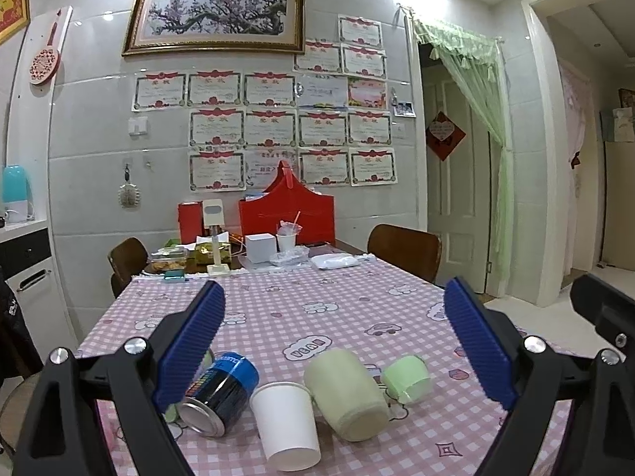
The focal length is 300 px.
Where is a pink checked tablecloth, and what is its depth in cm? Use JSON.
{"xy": [331, 314], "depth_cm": 61.7}
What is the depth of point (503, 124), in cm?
201.0
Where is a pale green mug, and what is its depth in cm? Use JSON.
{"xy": [346, 393], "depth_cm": 27.4}
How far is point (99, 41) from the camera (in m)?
1.068
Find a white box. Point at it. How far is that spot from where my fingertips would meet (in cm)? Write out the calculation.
Where the fingertips would meet: at (333, 279), depth ≈ 13.1 cm
White box: at (260, 248), depth ≈ 103.8 cm
Ahead = object depth − fingertip depth = 103.8 − 13.1 = 90.7 cm
Right of the fingertips ≈ -25.9 cm
Down from the fingertips ≈ 13.2 cm
Distance = √(ahead² + right² + down²) = √(90.7² + (-25.9)² + 13.2²) = 95.2 cm
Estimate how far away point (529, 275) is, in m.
1.966
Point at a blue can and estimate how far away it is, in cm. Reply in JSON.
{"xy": [221, 392], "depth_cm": 27.3}
